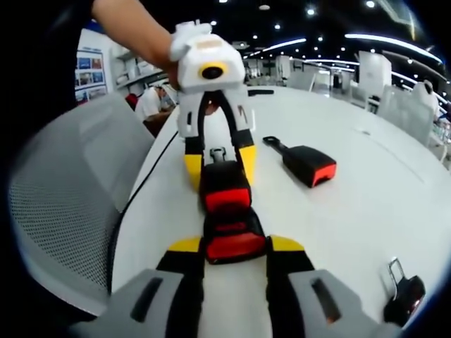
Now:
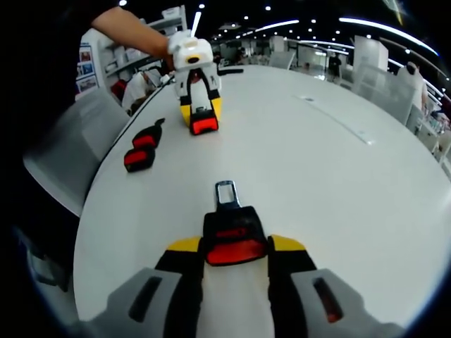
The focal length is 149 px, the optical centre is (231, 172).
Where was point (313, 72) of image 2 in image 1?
[319, 91]
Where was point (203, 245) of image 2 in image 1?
on the gripper
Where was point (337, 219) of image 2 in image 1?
out of view
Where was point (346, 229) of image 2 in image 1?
out of view
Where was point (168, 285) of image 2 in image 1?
on the gripper
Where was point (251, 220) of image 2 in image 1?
on the gripper
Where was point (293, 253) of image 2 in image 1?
on the gripper
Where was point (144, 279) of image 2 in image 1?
on the gripper
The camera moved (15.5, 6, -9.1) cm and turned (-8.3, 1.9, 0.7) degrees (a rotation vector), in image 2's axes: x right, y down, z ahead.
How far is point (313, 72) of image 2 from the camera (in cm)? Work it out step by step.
Same point in image 1: (319, 91)
Lens distortion: too large to triangulate
Estimated depth ~ 398.9 cm
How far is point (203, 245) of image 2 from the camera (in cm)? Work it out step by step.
Same point in image 1: it moves with the camera, so can't triangulate
Estimated depth ~ 10.0 cm
